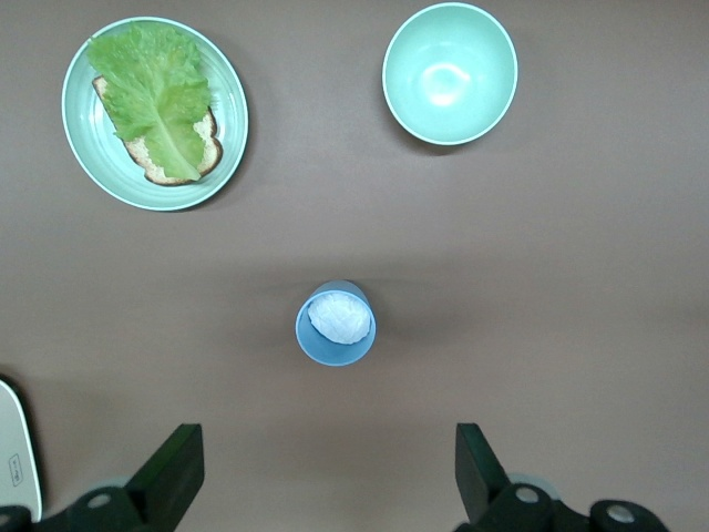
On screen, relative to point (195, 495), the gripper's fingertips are higher.
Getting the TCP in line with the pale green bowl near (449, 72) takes 4.3 inches to the right and 9.9 inches up.
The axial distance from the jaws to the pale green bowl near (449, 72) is 12.7 inches.
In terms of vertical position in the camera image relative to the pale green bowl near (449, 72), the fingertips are further down.
